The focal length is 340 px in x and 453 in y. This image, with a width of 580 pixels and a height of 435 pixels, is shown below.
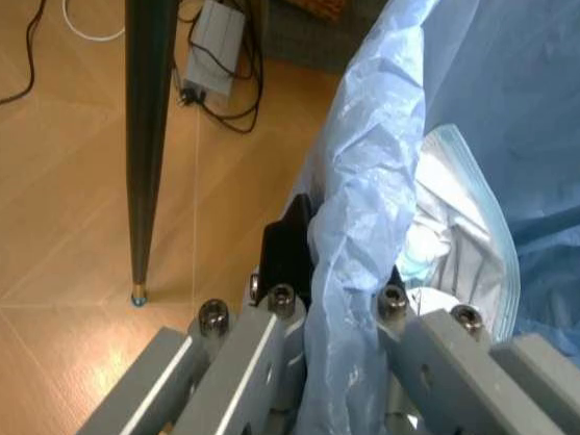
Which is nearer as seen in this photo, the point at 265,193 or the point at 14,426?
the point at 14,426

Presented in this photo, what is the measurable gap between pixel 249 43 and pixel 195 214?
48.8 cm

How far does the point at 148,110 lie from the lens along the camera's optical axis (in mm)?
367

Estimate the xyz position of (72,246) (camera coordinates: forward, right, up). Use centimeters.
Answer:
(76.9, -49.7, -4.9)

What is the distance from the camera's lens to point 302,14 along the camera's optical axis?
1055 millimetres

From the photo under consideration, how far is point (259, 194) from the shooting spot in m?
0.949

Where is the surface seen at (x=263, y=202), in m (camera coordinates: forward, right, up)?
(0.945, -0.071, 0.031)

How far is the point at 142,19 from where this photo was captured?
0.298 metres

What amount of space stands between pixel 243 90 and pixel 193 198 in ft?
1.032

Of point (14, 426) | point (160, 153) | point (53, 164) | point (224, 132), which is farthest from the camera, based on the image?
point (224, 132)

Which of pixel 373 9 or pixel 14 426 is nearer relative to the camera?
pixel 14 426

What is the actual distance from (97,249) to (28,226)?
0.148 m

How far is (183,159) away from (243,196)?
176 mm

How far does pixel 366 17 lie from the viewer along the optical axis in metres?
1.104

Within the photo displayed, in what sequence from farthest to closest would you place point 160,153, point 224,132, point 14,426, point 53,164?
point 224,132, point 53,164, point 14,426, point 160,153

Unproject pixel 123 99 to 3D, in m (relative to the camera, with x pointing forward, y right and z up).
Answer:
(0.912, -0.450, 0.240)

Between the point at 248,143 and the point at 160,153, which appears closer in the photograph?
the point at 160,153

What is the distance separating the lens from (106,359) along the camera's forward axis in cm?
72.3

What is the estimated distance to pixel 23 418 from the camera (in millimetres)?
651

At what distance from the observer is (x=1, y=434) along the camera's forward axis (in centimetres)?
63.5

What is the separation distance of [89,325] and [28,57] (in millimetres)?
559

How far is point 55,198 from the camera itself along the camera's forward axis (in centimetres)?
78.7
